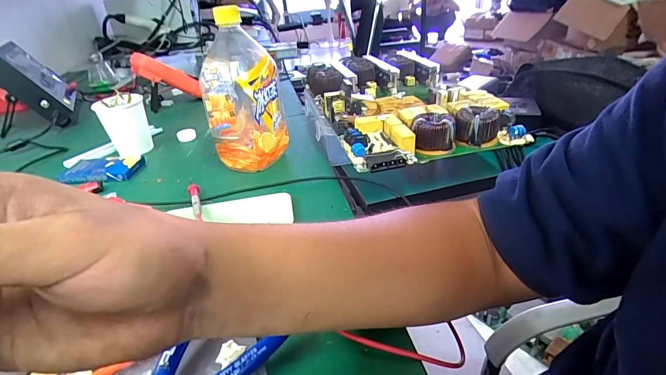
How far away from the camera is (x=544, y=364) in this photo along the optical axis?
745 millimetres

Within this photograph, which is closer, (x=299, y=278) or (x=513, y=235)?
(x=299, y=278)

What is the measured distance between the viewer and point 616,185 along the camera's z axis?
218 millimetres

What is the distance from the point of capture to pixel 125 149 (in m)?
0.589

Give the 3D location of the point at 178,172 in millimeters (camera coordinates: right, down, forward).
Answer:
(-223, -22, 520)

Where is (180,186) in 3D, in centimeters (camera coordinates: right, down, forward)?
(-20.4, -0.1, 48.1)

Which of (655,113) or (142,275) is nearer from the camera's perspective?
(142,275)

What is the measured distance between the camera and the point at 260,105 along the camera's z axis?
0.457 m

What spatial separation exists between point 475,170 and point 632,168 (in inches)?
10.24

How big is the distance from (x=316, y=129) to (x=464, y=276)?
1.132 feet

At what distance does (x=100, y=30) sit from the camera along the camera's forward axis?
5.893ft

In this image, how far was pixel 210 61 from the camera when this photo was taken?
0.458 meters

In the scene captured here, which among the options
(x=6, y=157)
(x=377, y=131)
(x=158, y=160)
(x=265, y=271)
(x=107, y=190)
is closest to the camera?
(x=265, y=271)

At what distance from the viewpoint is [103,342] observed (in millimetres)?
147

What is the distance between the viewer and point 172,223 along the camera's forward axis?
15.6cm

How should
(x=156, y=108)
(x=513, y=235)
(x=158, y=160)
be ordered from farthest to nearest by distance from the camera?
(x=156, y=108)
(x=158, y=160)
(x=513, y=235)

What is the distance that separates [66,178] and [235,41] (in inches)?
12.40

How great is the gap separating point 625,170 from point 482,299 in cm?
13.2

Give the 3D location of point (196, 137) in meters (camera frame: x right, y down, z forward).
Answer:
(-0.241, -0.089, 0.636)

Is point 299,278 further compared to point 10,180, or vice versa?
point 299,278

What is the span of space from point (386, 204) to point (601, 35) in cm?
248.9

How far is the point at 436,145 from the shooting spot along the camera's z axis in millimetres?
390

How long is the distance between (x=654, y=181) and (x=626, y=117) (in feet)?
0.149
